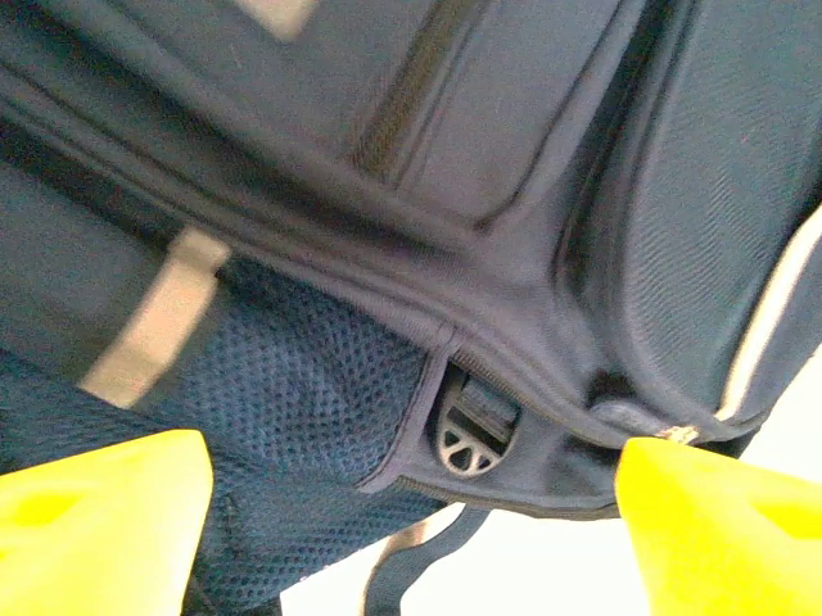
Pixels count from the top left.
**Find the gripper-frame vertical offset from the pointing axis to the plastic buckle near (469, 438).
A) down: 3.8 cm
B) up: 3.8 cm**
A

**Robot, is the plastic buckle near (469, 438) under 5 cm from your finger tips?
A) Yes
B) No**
B

